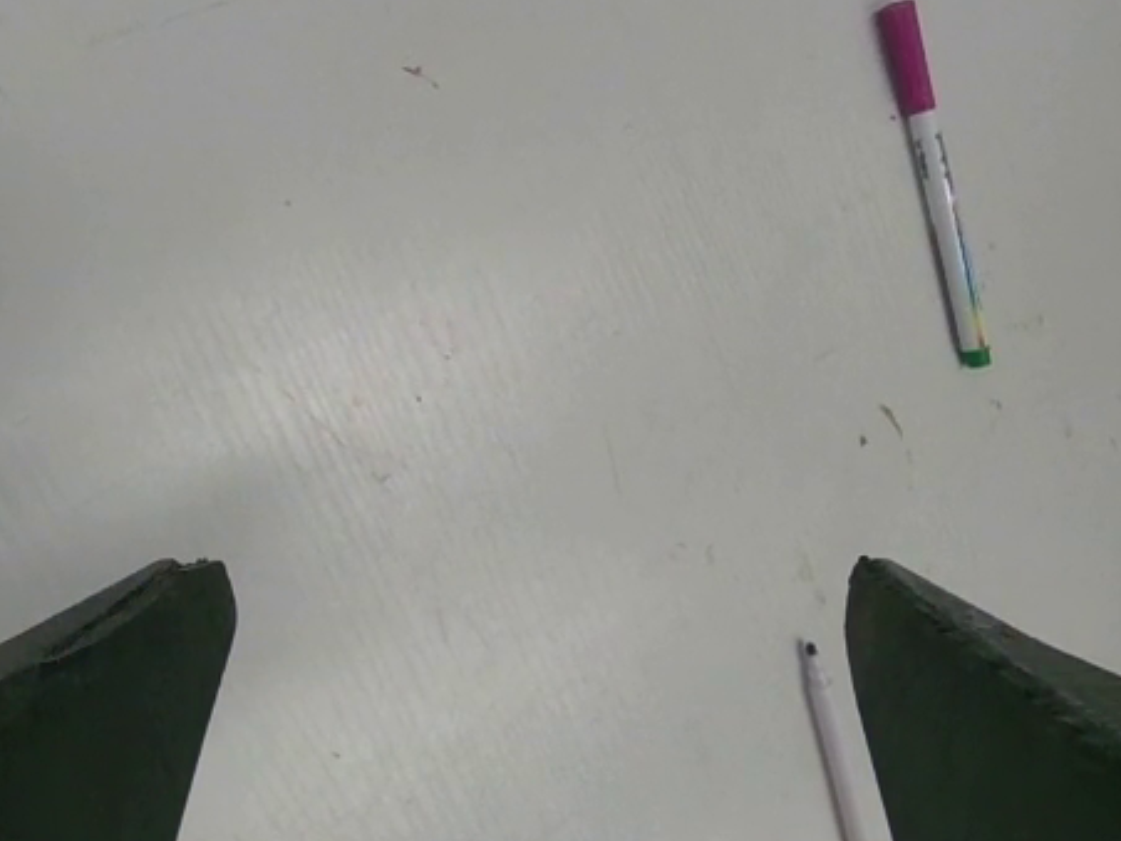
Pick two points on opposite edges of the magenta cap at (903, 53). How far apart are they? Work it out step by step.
Real size ≈ 4.0 cm
Edges: (893, 4), (917, 114)
Size in pixels = √((917 − 893)² + (114 − 4)²) = 113 px
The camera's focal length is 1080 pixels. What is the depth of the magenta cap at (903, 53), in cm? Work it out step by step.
Distance = focal length × real size ÷ size in pixels = 1080 × 4.0 ÷ 113 = 38.2 cm
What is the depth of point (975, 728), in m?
0.103
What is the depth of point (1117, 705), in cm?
9.0
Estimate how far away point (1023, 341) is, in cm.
43.0
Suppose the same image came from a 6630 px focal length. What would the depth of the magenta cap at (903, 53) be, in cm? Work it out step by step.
Distance = focal length × real size ÷ size in pixels = 6630 × 4.0 ÷ 113 = 234.7 cm
